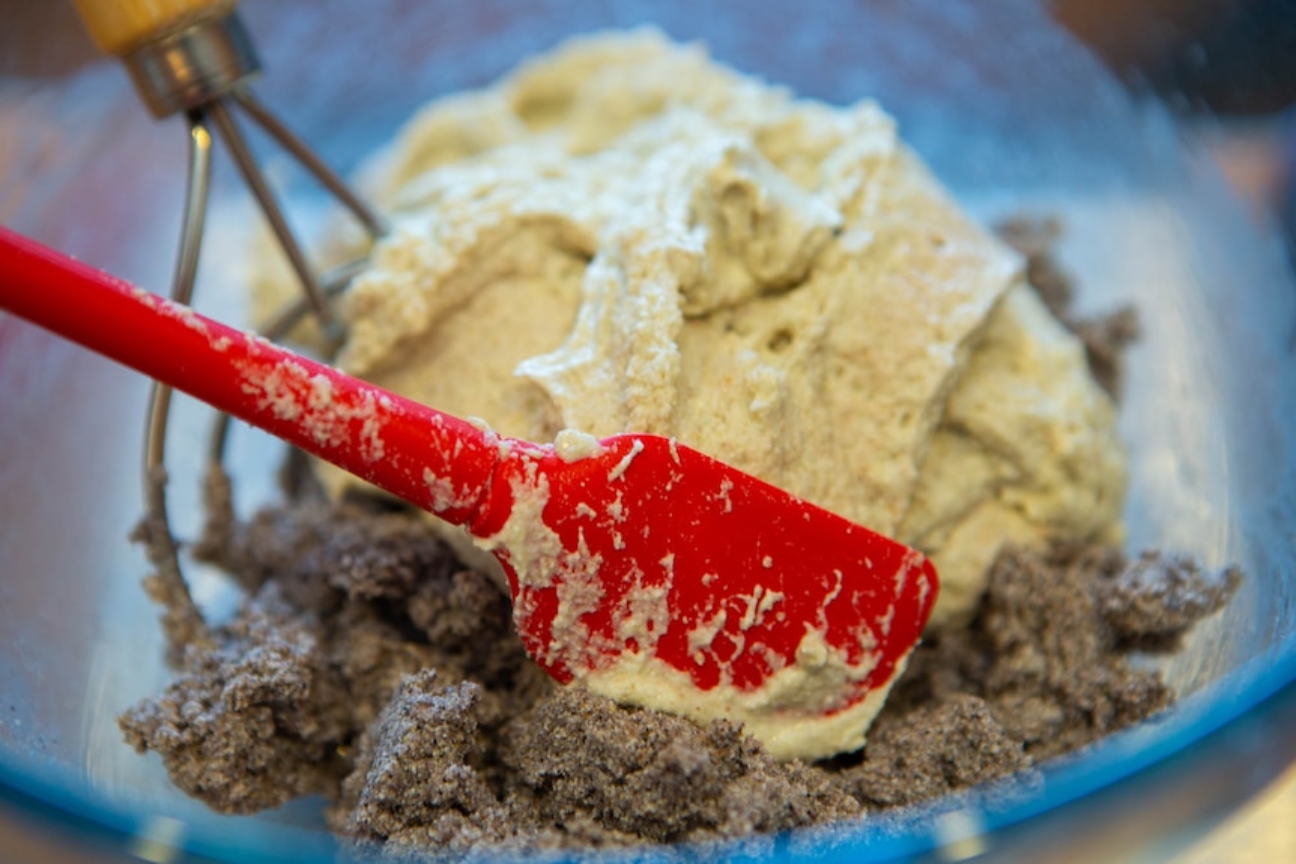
Question: From this photo, how wide is the red spatula blade at x=702, y=588?
Answer: 44 millimetres

Question: Which is bigger, really: the bread dough at x=735, y=301 or the metal ferrule?
Answer: The bread dough

Question: What is the real-world size of the red spatula blade at x=702, y=588 at its longest?
Answer: 78 millimetres

